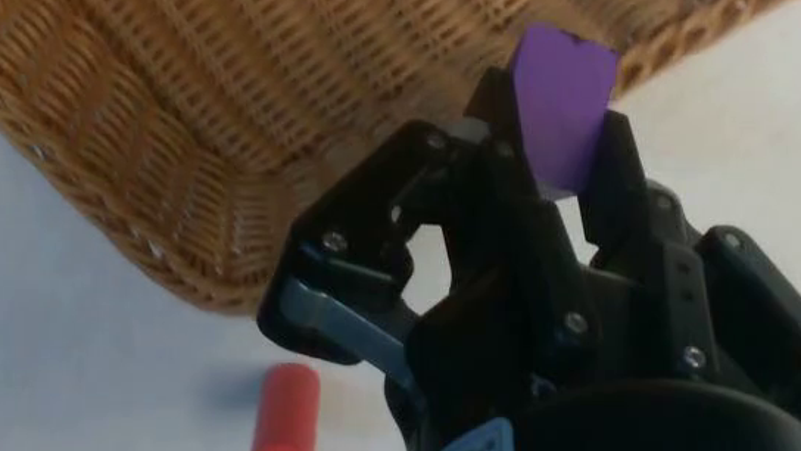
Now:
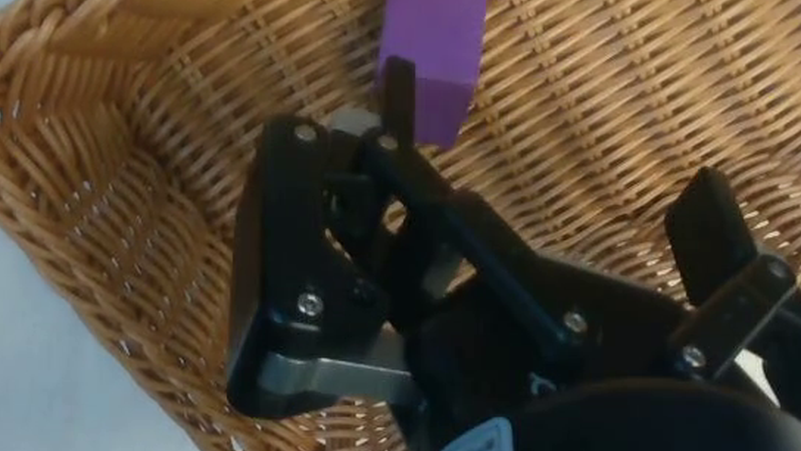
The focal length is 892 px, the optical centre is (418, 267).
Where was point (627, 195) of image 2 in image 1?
[495, 4]
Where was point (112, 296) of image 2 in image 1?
[21, 105]
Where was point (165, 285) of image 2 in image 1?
[74, 102]
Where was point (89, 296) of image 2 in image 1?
[0, 104]
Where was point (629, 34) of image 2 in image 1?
out of view
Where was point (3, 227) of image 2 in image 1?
out of view
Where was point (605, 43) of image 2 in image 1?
out of view
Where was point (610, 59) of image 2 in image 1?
out of view
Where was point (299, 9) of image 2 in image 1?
out of view
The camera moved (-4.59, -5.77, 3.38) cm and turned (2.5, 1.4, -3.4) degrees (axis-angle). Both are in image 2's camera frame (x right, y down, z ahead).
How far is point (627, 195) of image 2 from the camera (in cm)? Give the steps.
Same point in image 1: (495, 4)
Lens distortion: small
Without the rotation = (495, 4) rotated by (-2.5, -1.4, 3.4) degrees = (486, 51)
Shift in y = 51 - 195 = -144 px
Pixels from centre = 51 - 267 = -216 px
Depth = (focal length * move down - pixels from centre * move ahead) / shift = (892 * (-5.77) - (-216) * 3.38) / (-144) = (-5146.84 - (-730.08)) / (-144) = -4416.76 / (-144) = 30.7 cm
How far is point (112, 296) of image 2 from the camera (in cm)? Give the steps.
Same point in image 1: (21, 105)
Lens distortion: small
Without the rotation = (21, 105) rotated by (-2.5, -1.4, 3.4) degrees = (7, 119)
Shift in y = 119 - 296 = -177 px
Pixels from centre = 119 - 267 = -148 px
Depth = (focal length * move down - pixels from centre * move ahead) / shift = (892 * (-5.77) - (-148) * 3.38) / (-177) = (-5146.84 - (-500.24)) / (-177) = -4646.6 / (-177) = 26.3 cm
